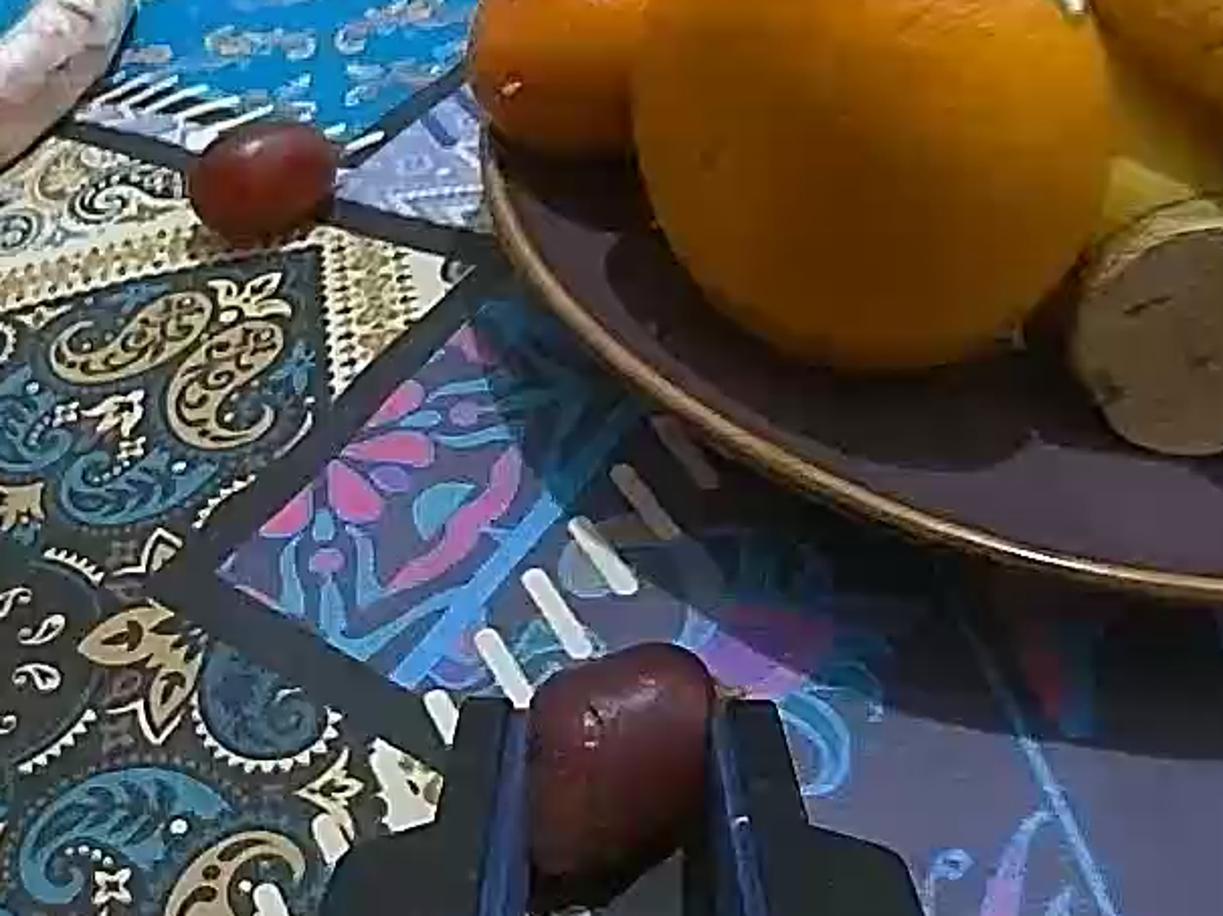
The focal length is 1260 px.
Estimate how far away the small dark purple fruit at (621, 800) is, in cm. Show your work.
True size ≈ 2.3 cm
Edge pixels: (621, 652), (621, 880)
Apparent size = 880 - 652 = 228 px
Distance from the camera = focal length · true size / apparent size = 1260 · 2.3 / 228 = 12.7 cm
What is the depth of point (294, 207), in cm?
20.6
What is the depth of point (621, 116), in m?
0.169
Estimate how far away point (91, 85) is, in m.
0.262
